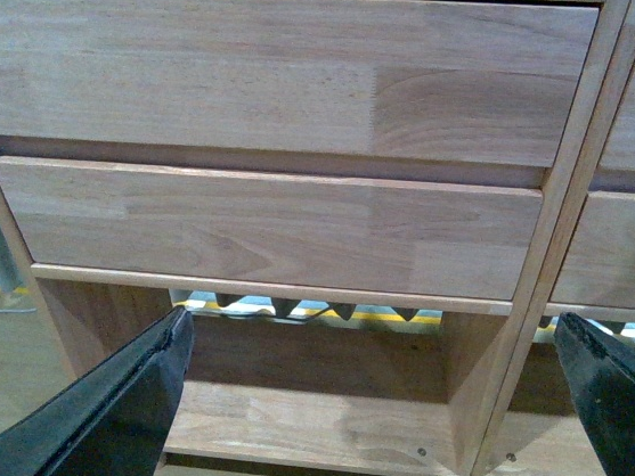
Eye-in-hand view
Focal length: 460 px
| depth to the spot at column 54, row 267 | 0.541 m |
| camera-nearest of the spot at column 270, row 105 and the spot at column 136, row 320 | the spot at column 270, row 105 |
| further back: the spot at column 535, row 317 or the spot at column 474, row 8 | the spot at column 535, row 317 |
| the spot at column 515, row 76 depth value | 0.357 m |
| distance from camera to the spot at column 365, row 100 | 0.381 m |
